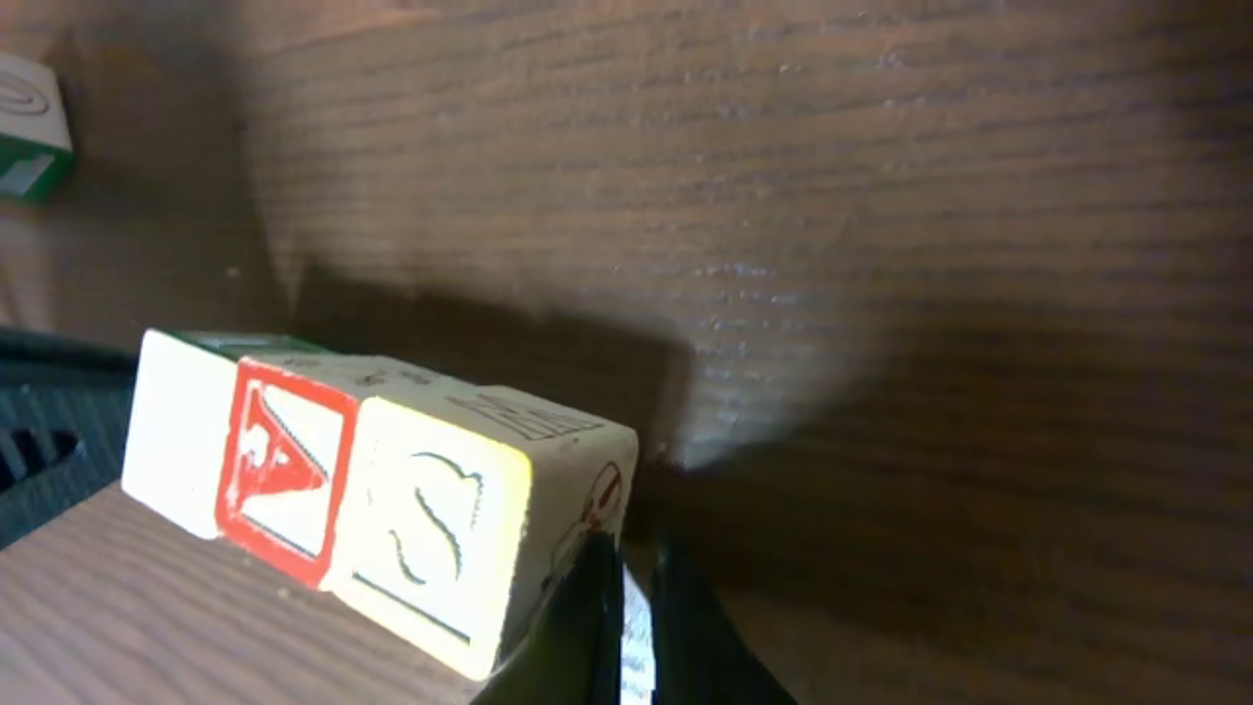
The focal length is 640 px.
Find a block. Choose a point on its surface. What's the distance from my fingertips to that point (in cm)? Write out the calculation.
Where the fingertips would meet: at (619, 583), depth ≈ 9.5 cm
Block: at (36, 149), depth ≈ 18.0 cm
Forward = object depth - fingertip depth = 18.0 - 9.5 = 8.5 cm
Right of the fingertips ≈ -16.7 cm
Down from the fingertips ≈ -9.2 cm
Total distance = sqrt(forward^2 + right^2 + down^2) = sqrt(8.5^2 + (-16.7)^2 + (-9.2)^2) = 20.9 cm
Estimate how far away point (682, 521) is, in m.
0.098
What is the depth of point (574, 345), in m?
0.108
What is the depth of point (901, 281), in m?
0.085
